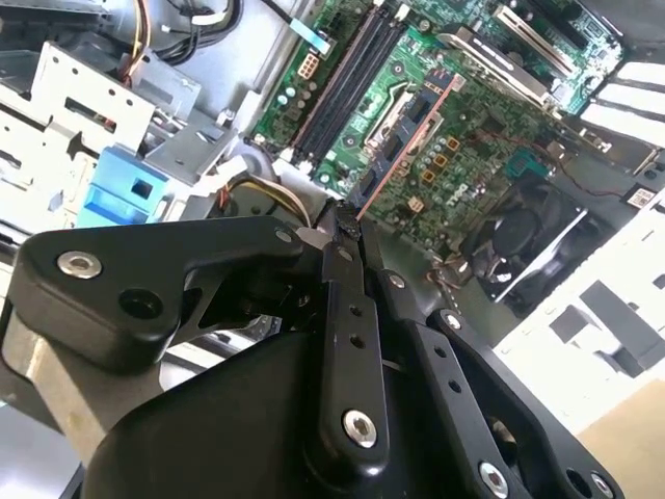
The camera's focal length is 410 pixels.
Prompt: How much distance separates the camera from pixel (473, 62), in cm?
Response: 30.0 cm.

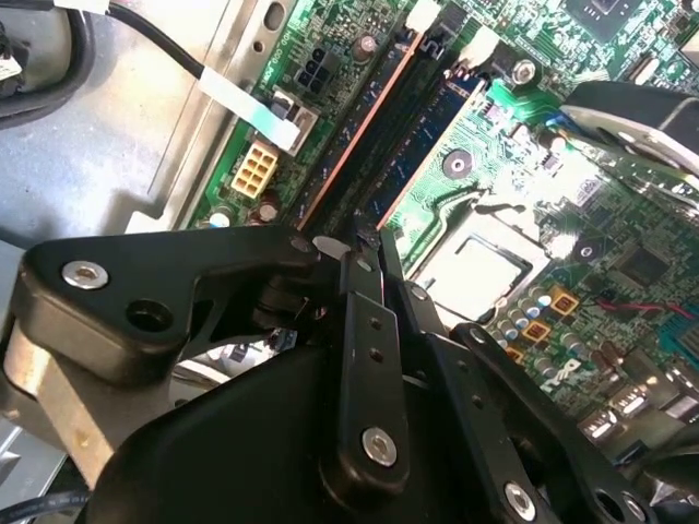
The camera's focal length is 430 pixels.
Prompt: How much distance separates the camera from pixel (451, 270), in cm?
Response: 18.9 cm.

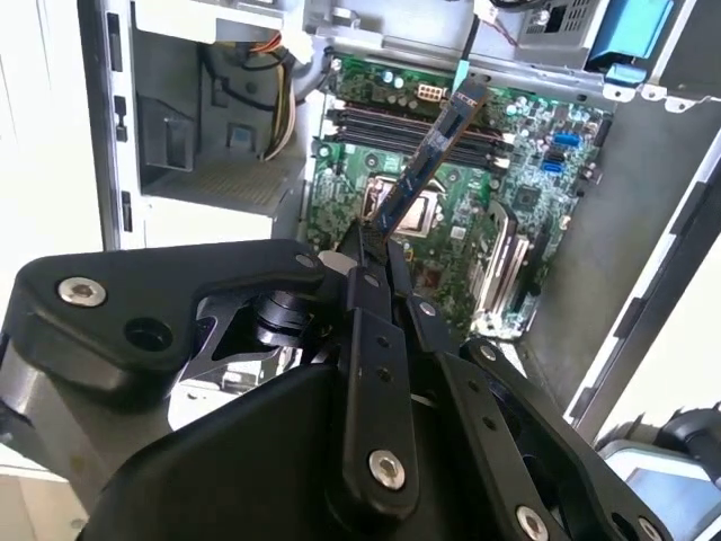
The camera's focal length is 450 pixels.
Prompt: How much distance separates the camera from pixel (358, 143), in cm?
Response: 38.9 cm.

